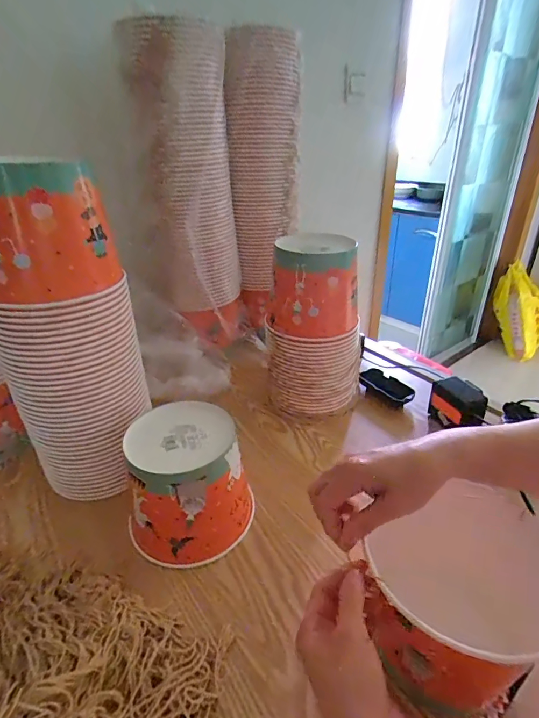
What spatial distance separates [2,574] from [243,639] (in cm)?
28.5

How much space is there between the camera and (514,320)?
2.32m

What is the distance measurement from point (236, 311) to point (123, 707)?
69.7 cm

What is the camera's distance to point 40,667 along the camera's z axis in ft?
1.09

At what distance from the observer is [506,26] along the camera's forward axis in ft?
4.71

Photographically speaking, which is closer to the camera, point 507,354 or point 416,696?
point 416,696

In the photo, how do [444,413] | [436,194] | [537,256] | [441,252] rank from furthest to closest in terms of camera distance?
[436,194] > [537,256] > [441,252] > [444,413]

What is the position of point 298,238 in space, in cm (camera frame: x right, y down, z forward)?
(4.7, -19.9, 65.7)

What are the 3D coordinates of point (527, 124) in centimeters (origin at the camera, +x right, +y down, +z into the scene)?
(132.3, -120.2, 204.6)

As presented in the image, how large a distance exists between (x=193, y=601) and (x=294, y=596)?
0.11 m

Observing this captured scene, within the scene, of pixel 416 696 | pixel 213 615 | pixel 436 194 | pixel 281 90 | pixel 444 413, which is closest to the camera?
pixel 416 696

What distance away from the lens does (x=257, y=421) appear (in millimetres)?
694

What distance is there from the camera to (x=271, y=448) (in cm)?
63.8

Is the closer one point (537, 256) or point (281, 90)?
point (281, 90)

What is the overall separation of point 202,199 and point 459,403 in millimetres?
560

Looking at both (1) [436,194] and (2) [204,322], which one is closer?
(2) [204,322]

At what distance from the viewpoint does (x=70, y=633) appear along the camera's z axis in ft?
1.19

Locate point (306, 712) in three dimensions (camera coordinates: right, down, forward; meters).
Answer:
(0.033, 0.314, 0.354)

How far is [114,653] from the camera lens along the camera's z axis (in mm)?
350

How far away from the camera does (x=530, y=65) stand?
1734 millimetres

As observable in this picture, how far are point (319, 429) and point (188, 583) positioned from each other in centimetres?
31.2

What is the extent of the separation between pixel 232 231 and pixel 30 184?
463 mm

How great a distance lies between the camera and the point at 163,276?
2.417ft
